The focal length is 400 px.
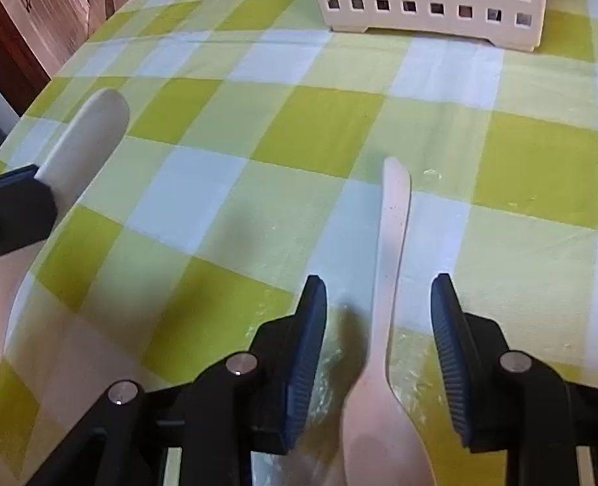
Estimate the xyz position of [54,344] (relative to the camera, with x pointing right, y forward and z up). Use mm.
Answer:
(-137, 190, -60)

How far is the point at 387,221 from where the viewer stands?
0.533 feet

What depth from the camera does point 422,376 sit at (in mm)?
131

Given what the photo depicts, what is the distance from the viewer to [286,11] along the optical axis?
0.902 feet

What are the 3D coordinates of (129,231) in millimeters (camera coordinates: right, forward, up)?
(-94, 209, 4)

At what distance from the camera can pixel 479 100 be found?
0.587 feet

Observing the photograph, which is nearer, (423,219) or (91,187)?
(423,219)

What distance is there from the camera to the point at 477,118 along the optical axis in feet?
0.572

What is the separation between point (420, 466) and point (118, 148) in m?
0.250

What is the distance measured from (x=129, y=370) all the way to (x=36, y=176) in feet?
0.341

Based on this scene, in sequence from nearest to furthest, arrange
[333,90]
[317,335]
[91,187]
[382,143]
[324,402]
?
1. [317,335]
2. [324,402]
3. [382,143]
4. [333,90]
5. [91,187]

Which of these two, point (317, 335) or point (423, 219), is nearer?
point (317, 335)

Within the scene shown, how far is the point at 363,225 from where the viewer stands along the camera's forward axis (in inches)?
6.55

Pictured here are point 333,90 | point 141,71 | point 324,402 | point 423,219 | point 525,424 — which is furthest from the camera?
point 141,71

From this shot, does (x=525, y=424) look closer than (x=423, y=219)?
Yes

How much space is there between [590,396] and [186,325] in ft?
0.497

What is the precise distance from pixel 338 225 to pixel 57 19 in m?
2.459

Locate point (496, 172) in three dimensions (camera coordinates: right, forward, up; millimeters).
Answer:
(84, 157, 29)

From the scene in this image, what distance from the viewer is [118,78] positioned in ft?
1.005

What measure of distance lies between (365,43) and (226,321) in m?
0.181

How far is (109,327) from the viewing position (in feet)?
0.601

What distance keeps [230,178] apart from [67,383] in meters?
0.140

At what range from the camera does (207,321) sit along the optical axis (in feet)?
0.553
